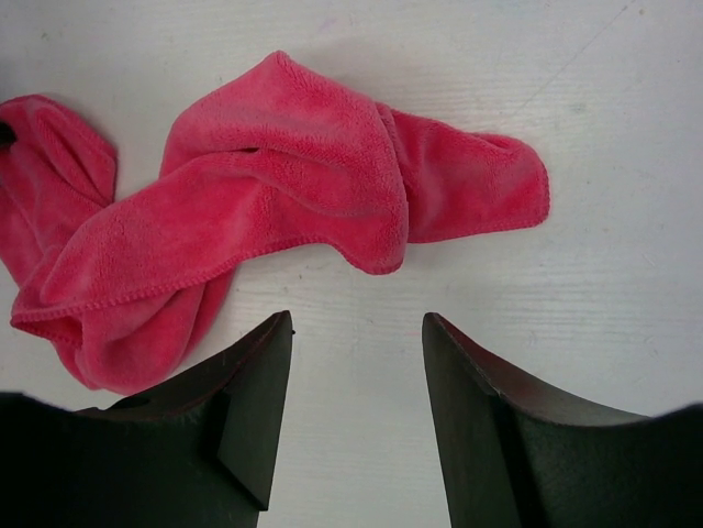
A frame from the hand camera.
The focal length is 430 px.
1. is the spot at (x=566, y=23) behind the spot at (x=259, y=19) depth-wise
No
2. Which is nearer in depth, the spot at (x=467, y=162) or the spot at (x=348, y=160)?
The spot at (x=348, y=160)
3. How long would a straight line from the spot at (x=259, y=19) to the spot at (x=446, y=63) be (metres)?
About 0.113 metres
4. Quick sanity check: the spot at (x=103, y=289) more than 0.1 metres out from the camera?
Yes
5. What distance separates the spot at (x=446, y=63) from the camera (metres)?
About 0.234 metres
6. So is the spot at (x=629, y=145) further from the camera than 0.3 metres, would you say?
No
